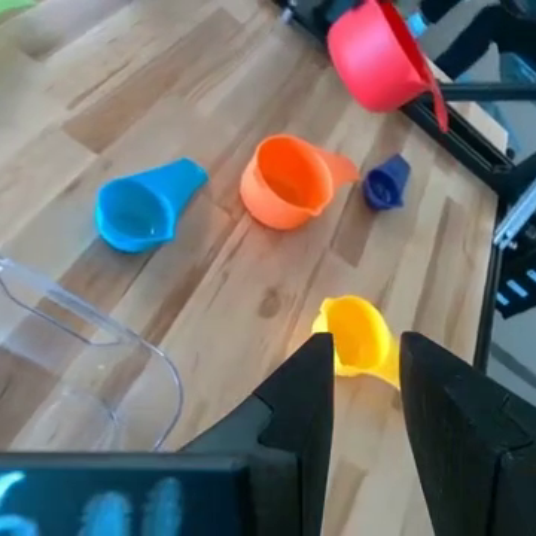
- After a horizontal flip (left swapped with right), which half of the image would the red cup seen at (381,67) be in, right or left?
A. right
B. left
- B
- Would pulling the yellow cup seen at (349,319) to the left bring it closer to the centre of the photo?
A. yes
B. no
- A
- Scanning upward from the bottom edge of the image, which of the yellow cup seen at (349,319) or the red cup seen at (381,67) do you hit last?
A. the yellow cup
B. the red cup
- B
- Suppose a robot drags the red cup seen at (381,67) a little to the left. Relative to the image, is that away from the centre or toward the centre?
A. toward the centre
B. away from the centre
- A
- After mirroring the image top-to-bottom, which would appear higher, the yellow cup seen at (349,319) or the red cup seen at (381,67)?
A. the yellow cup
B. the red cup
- A
